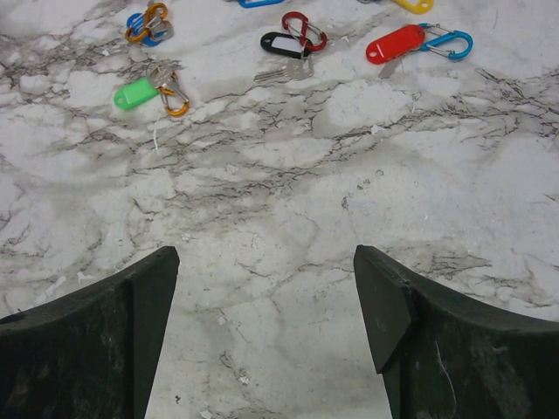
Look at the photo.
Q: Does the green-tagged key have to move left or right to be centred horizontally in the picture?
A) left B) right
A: B
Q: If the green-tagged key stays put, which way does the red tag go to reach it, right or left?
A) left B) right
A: A
